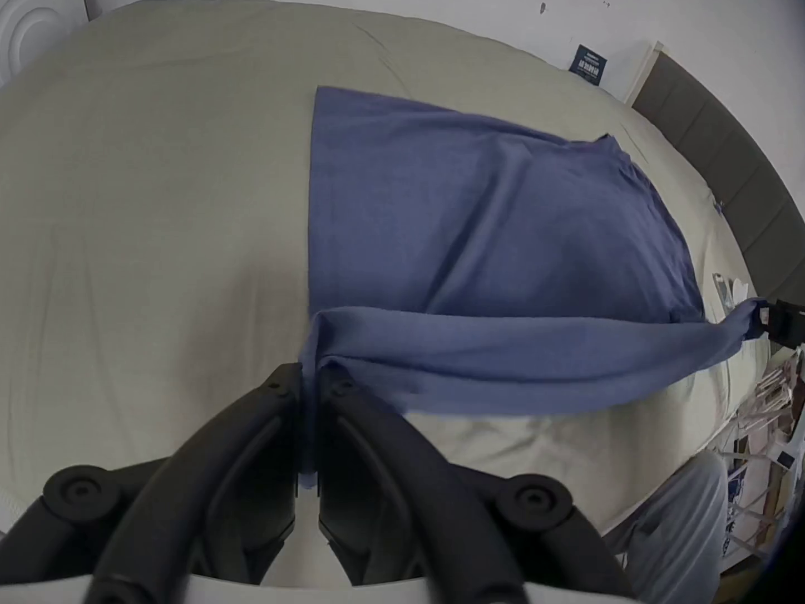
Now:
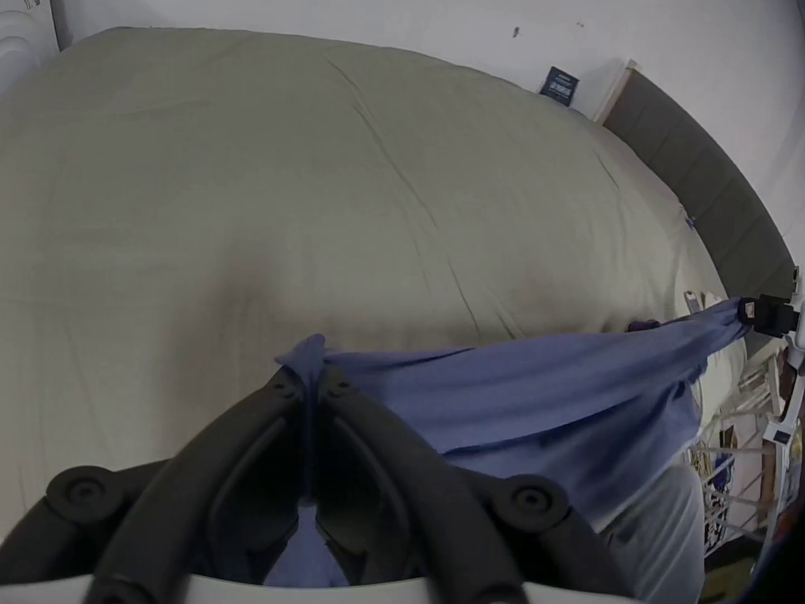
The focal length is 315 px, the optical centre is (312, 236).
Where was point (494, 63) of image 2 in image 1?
[522, 39]
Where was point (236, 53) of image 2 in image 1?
[263, 18]
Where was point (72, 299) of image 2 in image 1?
[89, 222]
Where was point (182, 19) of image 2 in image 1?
out of view
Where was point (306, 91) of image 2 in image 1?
[333, 49]
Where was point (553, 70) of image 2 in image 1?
[581, 48]
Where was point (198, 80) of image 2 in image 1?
[226, 39]
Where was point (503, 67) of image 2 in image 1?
[531, 44]
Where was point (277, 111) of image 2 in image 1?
[304, 63]
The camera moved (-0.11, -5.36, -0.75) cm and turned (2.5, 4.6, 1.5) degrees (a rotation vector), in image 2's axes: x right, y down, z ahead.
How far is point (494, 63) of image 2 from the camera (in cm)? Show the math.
Match in image 1: (522, 39)
Lens distortion: too large to triangulate
Depth by eye: about 90.3 cm
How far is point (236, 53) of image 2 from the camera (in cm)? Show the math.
Match in image 1: (263, 18)
Lens distortion: too large to triangulate
Depth by eye: about 61.3 cm
